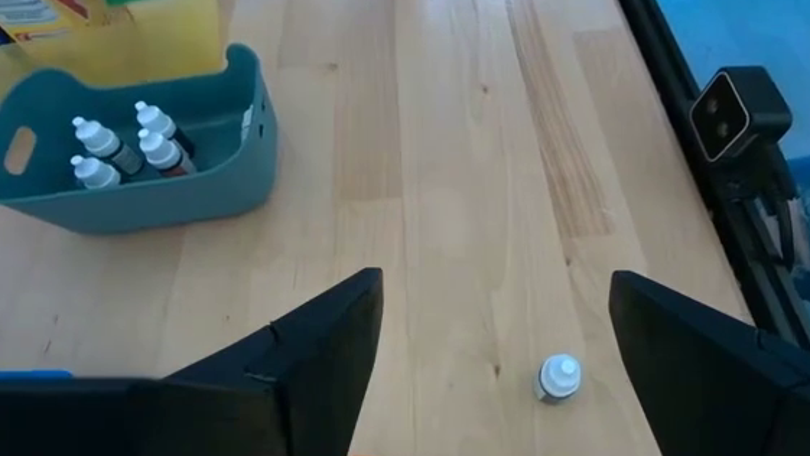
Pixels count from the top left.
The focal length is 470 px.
(1) How far must I push the gripper forward so the fingertips line up with the white-capped bottle located at x=93, y=173 (inches)? Answer in a sentence.
Solution: Ignoring sideways offset, the white-capped bottle located at x=93, y=173 is ahead of the fingertips along the gripper's pointing direction by 6.5 inches.
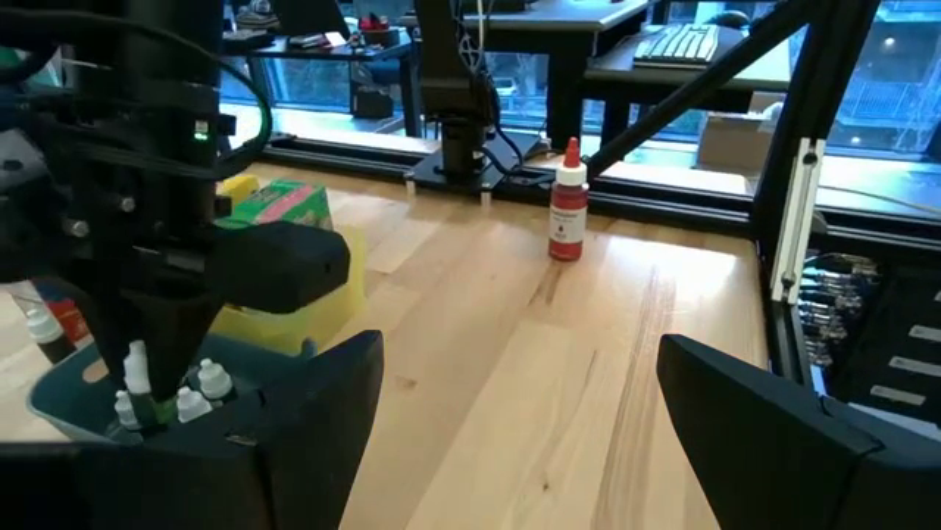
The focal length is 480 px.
(2) How far must I push the gripper forward so the fingertips line up with the red-capped bottle (inches)? Answer in a sentence.
Solution: Ignoring sideways offset, the red-capped bottle is ahead of the fingertips along the gripper's pointing direction by 13.6 inches.
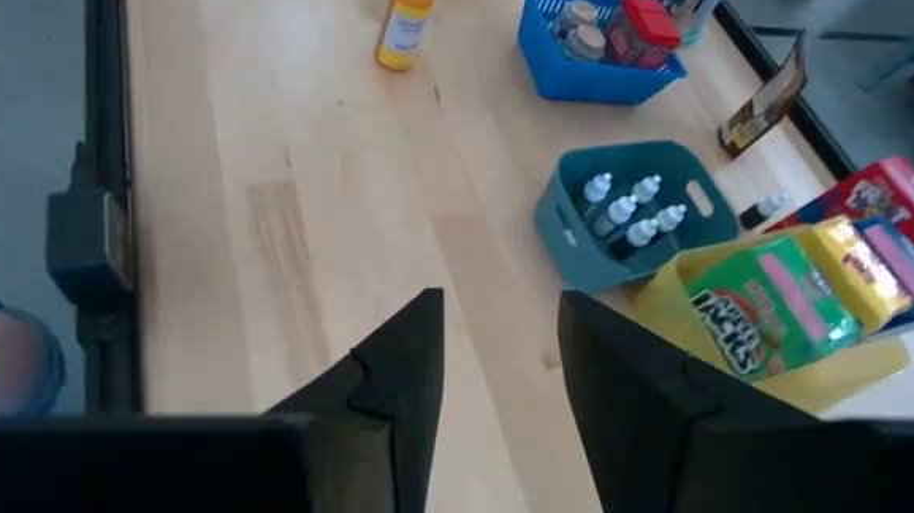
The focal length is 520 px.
(3) How far must I push the gripper forward so the fingertips line up with the small white bottle located at x=621, y=209 (inches)? Answer in a sentence.
Solution: Ignoring sideways offset, the small white bottle located at x=621, y=209 is ahead of the fingertips along the gripper's pointing direction by 11.3 inches.
